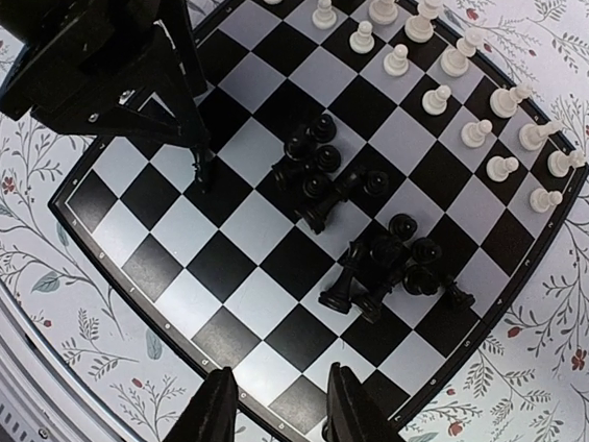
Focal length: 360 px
Q: Whether the stray black pawn at pixel (334, 297) is to the gripper's right. Yes or no?
A: yes
Q: Forward distance along the tool axis, fingertips to the chessboard at pixel (223, 270)?
A: 0.11 m
Q: What's the sideways correction so the jaws line up with the chessboard at pixel (223, 270)?
A: 0.03 m to the left
Q: How far in front of the end effector tip, along its axis, is the stray black pawn at pixel (334, 297)?
A: 0.08 m
